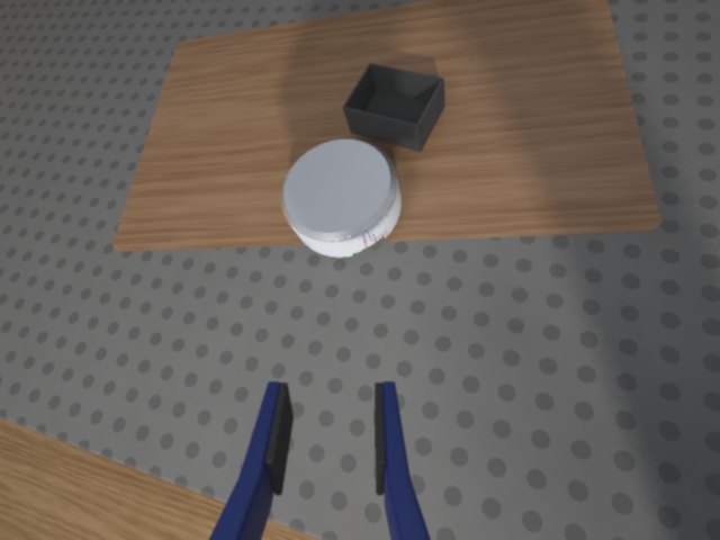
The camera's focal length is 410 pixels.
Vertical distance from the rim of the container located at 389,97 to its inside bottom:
1.1 inches
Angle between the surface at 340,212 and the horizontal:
0°
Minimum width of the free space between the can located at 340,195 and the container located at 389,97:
1.0 inches
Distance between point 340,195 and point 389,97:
4.9 inches
